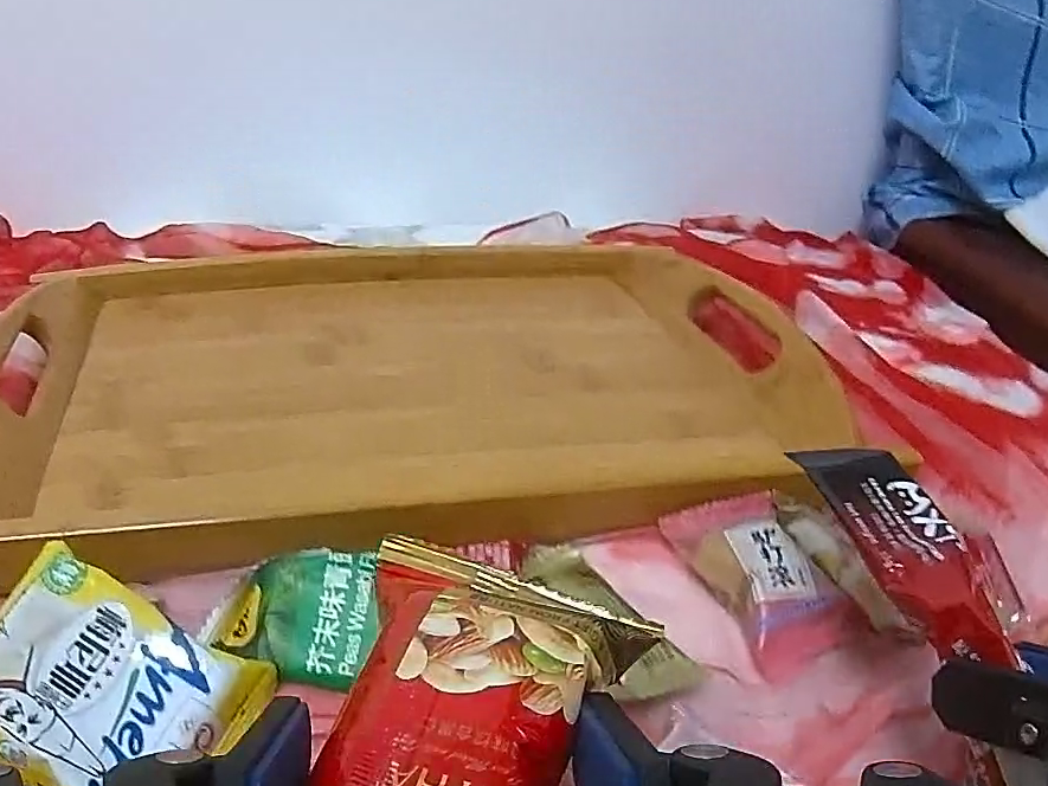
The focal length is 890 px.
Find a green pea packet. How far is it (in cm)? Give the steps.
Pixel: (323, 626)
Endpoints: (274, 669), (335, 551)
Span in pixels = √((335 - 274)² + (669 - 551)²) = 133 px
Actual span ≈ 3.9 cm
Depth = focal length × actual span / span in pixels = 890 × 3.9 / 133 = 26.1 cm
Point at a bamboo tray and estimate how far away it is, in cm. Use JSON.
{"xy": [167, 529], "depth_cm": 26.7}
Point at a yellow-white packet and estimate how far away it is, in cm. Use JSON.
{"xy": [87, 690], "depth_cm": 21.4}
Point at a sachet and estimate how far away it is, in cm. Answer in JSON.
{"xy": [913, 546], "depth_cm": 22.3}
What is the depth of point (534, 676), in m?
0.149
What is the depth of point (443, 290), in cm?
48.6
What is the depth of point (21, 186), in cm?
63.7
